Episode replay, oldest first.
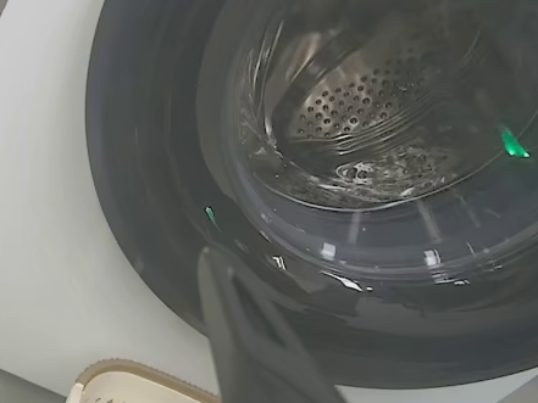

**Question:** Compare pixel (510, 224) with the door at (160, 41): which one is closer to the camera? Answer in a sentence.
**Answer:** The door at (160, 41) is closer.

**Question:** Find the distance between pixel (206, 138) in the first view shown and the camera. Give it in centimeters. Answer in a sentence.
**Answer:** Pixel (206, 138) in the first view shown sits about 45.9 cm away.

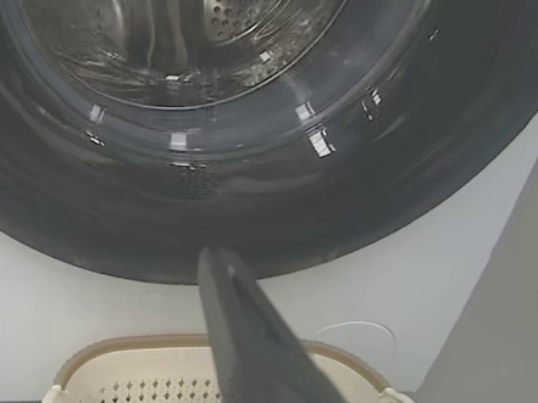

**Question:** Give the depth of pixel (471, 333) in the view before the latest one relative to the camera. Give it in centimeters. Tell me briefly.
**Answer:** Depth: 55.8 cm.

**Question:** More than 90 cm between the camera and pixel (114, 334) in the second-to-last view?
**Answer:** No.

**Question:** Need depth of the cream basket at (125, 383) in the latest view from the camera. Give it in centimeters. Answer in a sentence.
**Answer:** I'd say 54.3 cm.

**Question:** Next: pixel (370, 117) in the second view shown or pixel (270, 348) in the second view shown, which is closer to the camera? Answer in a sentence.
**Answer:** Pixel (270, 348) in the second view shown sits closer.

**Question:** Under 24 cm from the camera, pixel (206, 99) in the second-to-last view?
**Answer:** No.

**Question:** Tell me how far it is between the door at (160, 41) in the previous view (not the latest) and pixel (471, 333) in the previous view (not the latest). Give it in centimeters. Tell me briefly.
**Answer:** Somewhere around 35.6 cm.

